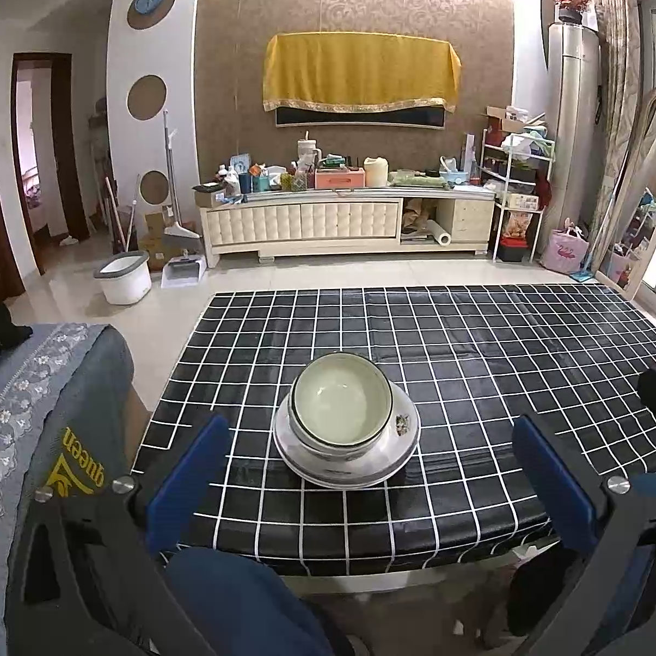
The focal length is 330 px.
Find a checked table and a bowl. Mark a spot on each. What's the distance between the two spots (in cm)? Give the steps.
Checked table: pixel (471, 383), depth ≈ 52.3 cm
Bowl: pixel (342, 404), depth ≈ 34.1 cm
Gap in the image plane ≈ 19.8 cm
Depth gap = 52.3 − 34.1 = 18.2 cm
Straight-line distance = √(gap in the image plane² + depth gap²) = √(19.8² + 18.2²) = 26.9 cm
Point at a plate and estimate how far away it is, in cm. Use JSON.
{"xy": [354, 471], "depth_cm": 33.1}
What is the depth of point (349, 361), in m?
0.353
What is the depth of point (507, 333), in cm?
64.3
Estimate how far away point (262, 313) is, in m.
0.679
